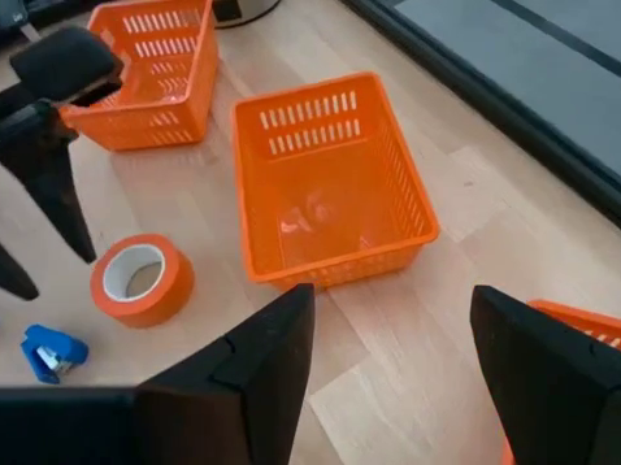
[request] If this image is rotated 90 degrees clockwise, would the orange tape end up below or above the gripper?
(A) below
(B) above
[reply] B
[request] Suppose a fan blew on the orange tape from the side that faces away from the centre of the picture. Which way would it get pushed, right or left?
(A) right
(B) left
[reply] A
